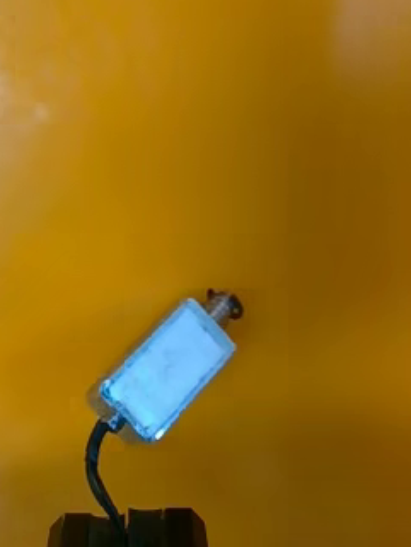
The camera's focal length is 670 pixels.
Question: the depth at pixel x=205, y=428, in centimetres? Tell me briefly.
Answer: Looking through the camera, pixel x=205, y=428 is about 12.6 cm away.

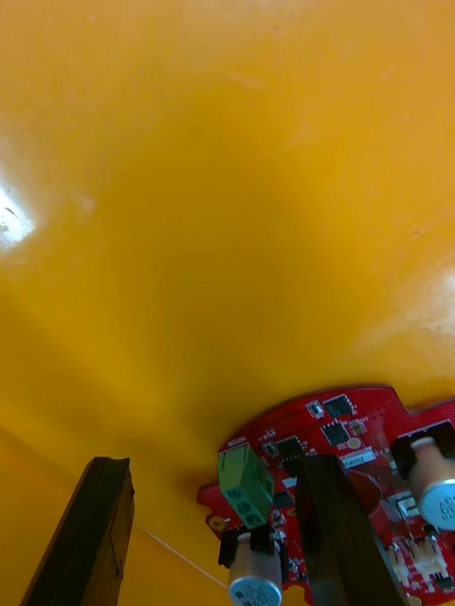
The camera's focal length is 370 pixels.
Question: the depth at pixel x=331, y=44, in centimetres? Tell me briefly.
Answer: Looking through the camera, pixel x=331, y=44 is about 6.3 cm away.

